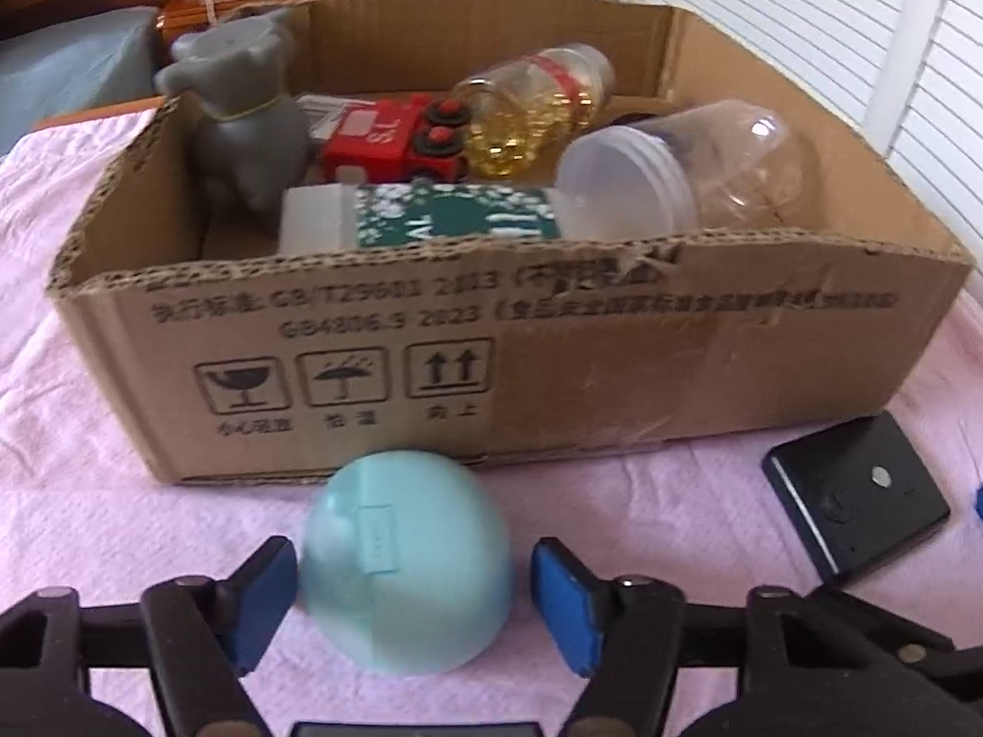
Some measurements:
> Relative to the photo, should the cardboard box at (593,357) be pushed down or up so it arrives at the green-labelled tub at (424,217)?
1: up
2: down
1
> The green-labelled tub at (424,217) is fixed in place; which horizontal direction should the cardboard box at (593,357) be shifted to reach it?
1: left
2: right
1
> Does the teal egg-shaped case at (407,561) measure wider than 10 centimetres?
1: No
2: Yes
1
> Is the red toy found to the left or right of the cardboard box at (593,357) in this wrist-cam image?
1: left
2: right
1
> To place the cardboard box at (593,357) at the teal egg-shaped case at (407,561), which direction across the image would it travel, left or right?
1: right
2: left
2
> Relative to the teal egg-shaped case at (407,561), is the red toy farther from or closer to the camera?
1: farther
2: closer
1
